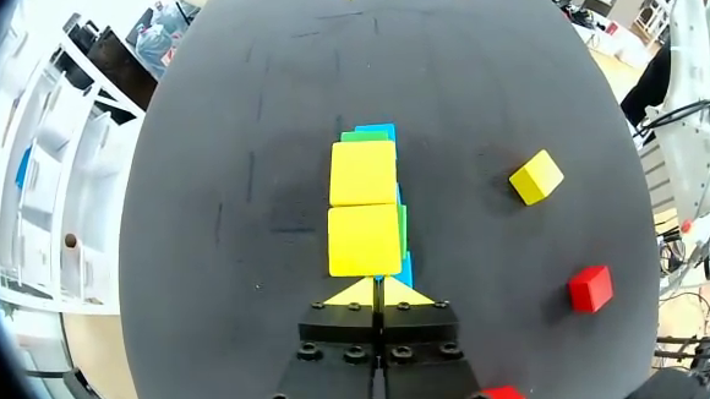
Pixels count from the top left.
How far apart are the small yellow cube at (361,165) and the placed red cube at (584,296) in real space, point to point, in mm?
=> Roughly 210 mm
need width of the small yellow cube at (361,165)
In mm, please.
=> Roughly 30 mm
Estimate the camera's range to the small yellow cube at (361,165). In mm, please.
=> Roughly 119 mm
